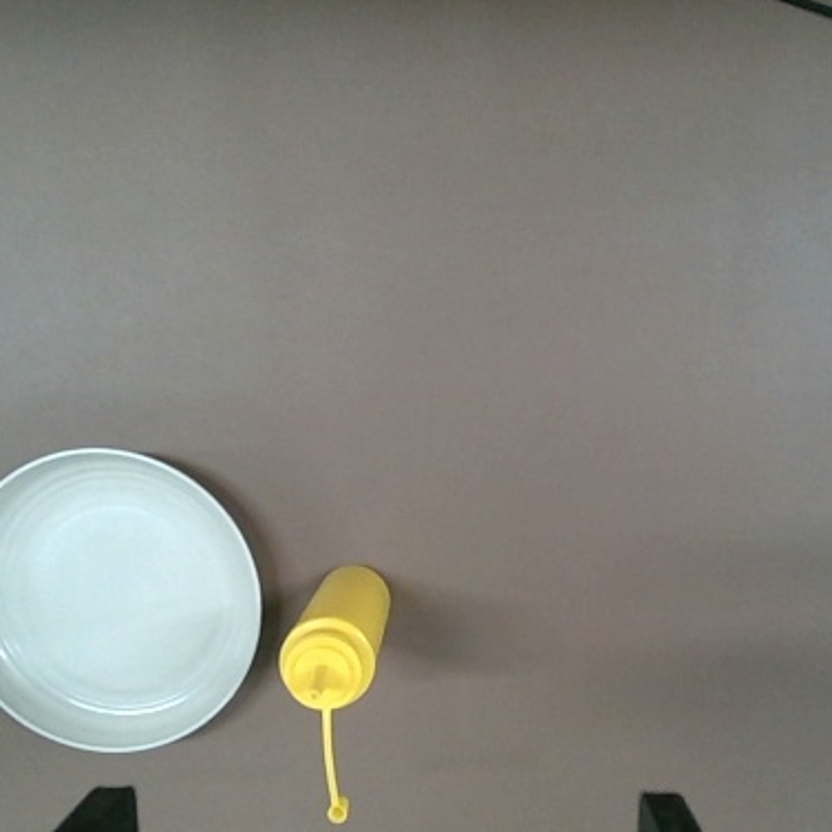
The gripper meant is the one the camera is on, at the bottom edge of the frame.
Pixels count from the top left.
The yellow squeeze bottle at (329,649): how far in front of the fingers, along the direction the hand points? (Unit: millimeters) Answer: 246 mm or so.
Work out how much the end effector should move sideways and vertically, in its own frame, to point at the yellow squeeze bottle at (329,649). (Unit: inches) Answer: The gripper should go 1.8 in left and 1.6 in down.
